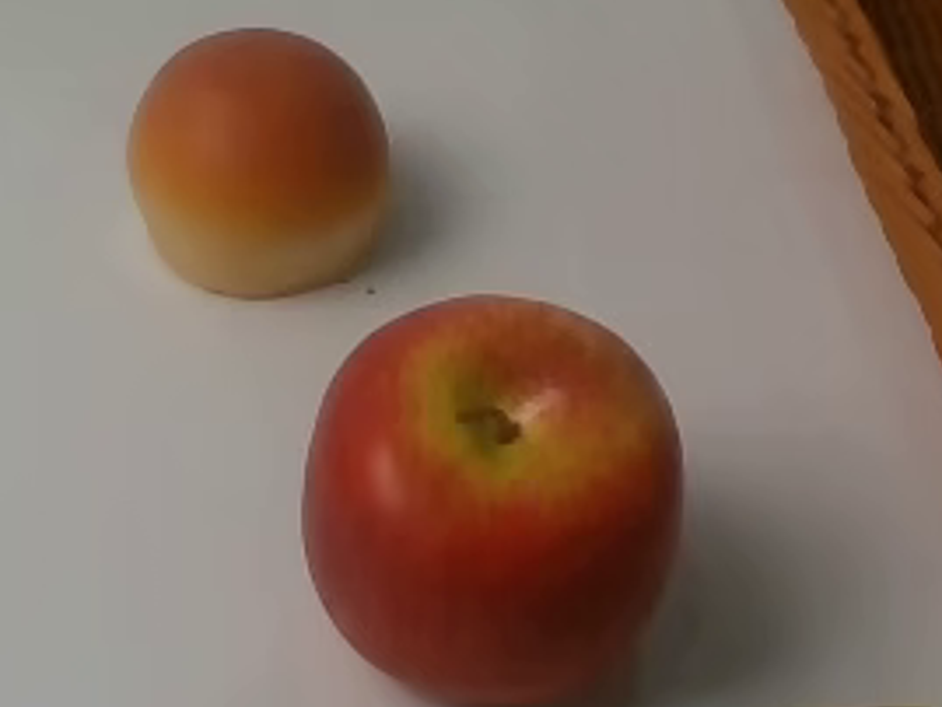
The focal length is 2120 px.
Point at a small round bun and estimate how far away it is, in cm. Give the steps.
Position in the image: (260, 145)
Edges: (260, 29), (260, 295)
Apparent size = 295 - 29 = 266 px
Physical size ≈ 6.6 cm
Distance = focal length * physical size / apparent size = 2120 * 6.6 / 266 = 52.6 cm
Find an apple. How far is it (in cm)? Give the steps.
Position in the image: (495, 470)
Edges: (469, 705), (515, 298)
Apparent size = sqrt((515 - 469)^2 + (705 - 298)^2) = 410 px
Physical size ≈ 8.6 cm
Distance = focal length * physical size / apparent size = 2120 * 8.6 / 410 = 44.5 cm
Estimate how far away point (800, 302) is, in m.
0.550
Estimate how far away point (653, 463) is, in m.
0.430
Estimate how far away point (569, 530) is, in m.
0.421
